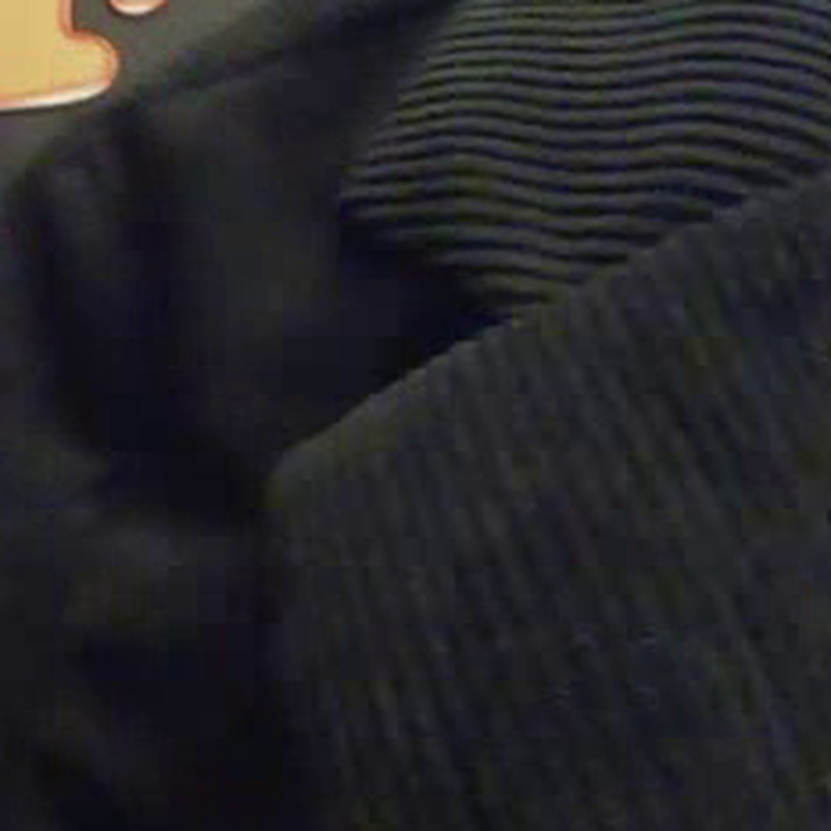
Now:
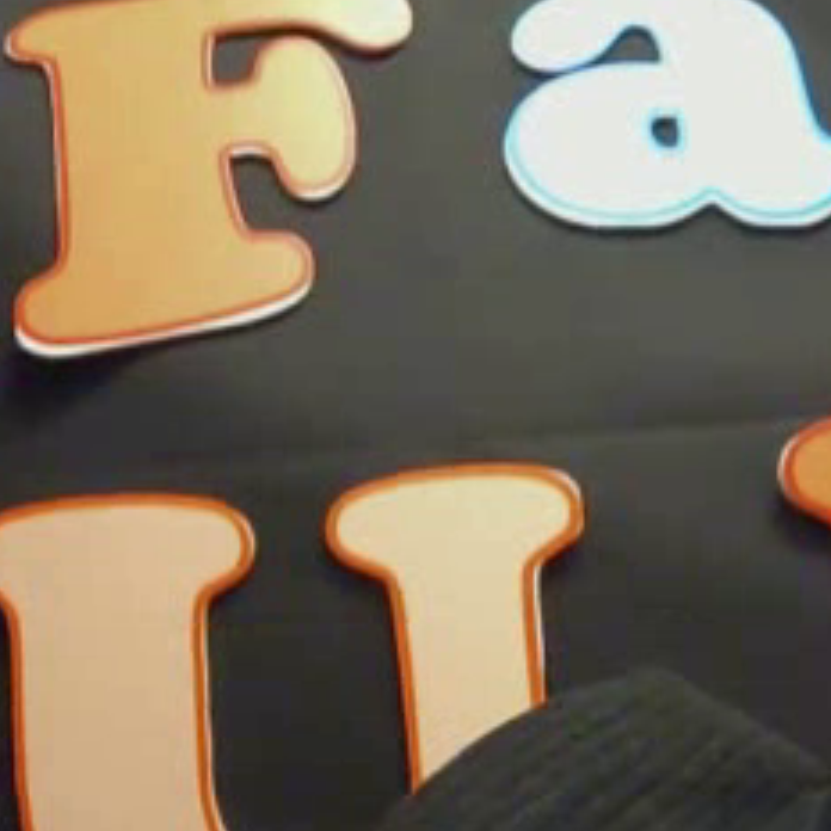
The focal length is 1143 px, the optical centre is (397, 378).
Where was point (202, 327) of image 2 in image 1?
[17, 104]
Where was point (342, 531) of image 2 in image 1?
hidden
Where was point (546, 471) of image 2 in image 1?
hidden
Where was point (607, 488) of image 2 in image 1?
hidden
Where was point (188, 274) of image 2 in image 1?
[15, 61]
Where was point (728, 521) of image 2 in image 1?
hidden
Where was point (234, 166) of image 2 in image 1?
out of view
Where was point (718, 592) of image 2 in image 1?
hidden
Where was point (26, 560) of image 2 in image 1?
out of view
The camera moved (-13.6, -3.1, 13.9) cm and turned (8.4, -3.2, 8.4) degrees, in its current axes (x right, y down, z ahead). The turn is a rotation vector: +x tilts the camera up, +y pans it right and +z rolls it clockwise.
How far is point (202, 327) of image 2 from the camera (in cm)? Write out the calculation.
Same point in image 1: (17, 104)
Lens distortion: too large to triangulate
Depth ≈ 69.1 cm
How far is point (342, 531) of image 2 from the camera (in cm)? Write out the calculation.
Same point in image 1: hidden, so can't triangulate
Depth ≈ 63.9 cm
